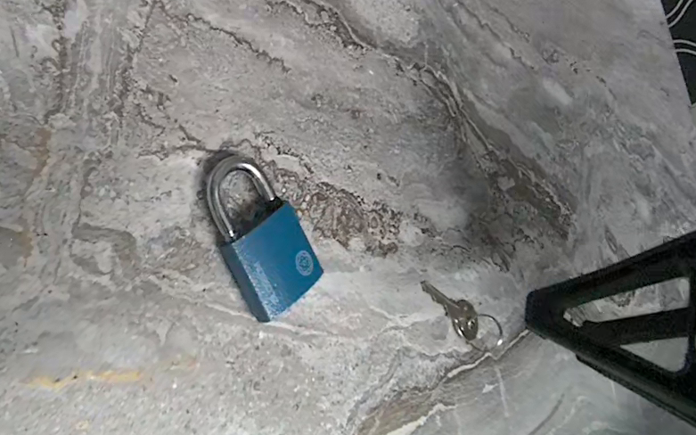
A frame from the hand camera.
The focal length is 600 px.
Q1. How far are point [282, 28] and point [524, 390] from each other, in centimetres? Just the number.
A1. 23.0

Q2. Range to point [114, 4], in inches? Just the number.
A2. 9.0

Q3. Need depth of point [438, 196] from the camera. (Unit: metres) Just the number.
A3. 0.349

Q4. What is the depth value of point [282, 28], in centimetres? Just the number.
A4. 28.9

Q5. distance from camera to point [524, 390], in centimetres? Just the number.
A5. 37.2

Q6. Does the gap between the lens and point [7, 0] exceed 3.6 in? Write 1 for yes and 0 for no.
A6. 1

